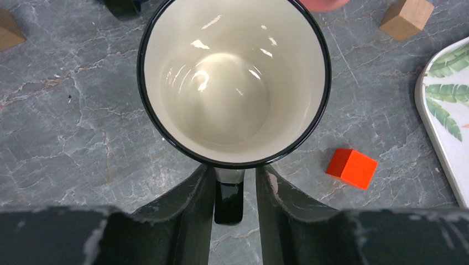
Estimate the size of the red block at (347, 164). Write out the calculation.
True span ≈ 3.2 cm
Edge pixels: (333, 158), (371, 176)
Span in the image = √((371 − 333)² + (176 − 158)²) = 42 px
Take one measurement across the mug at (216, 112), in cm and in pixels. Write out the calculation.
True span ≈ 7.7 cm
Edge pixels: (147, 112), (323, 112)
Span in the image = 323 − 147 = 176 px
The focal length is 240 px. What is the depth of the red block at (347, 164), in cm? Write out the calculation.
Depth = focal length × true span / span in the image = 240 × 3.2 / 42 = 18.3 cm
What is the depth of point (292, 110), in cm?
12.2
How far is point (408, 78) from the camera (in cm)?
22.3
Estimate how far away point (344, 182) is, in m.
0.20
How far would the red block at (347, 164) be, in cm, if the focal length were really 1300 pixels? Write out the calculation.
Depth = focal length × true span / span in the image = 1300 × 3.2 / 42 = 99.0 cm
